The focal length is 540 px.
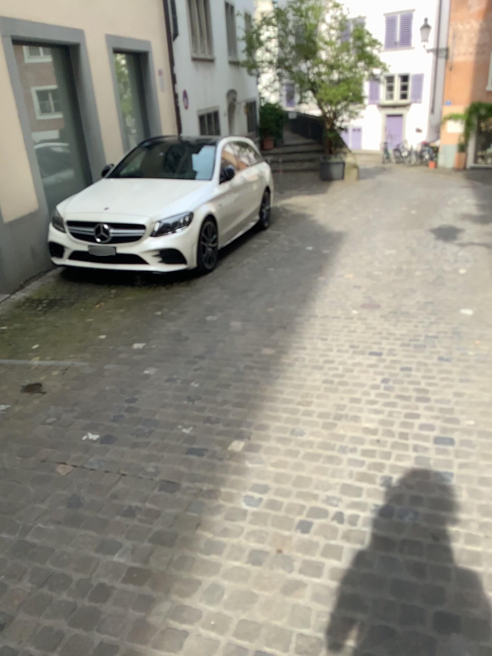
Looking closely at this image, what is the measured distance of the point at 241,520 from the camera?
2215mm

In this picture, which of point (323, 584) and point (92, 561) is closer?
point (323, 584)

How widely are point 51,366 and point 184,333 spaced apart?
3.39 ft

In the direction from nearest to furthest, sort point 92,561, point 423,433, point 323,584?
point 323,584 < point 92,561 < point 423,433

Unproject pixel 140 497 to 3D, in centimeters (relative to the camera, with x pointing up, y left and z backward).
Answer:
(-78, 46, -239)

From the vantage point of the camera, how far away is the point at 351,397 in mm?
3156

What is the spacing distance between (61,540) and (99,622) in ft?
1.53

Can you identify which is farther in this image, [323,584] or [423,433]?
[423,433]

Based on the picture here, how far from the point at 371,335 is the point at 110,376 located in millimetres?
1904

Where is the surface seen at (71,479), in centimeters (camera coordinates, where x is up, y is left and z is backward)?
(-74, 81, -254)

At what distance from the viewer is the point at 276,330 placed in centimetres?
425

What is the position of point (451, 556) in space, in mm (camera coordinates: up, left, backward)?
(-864, -757, -1983)

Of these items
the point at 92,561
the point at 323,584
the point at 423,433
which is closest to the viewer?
the point at 323,584

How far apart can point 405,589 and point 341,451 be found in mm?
847

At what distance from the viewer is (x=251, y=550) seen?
2051mm

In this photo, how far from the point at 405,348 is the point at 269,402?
1178 millimetres

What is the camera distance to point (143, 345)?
4105 millimetres

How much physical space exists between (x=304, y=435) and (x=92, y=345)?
6.88ft

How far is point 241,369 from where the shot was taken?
3.61 metres

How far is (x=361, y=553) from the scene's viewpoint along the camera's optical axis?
6.61 feet

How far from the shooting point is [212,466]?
258cm

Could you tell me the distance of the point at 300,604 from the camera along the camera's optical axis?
180 cm
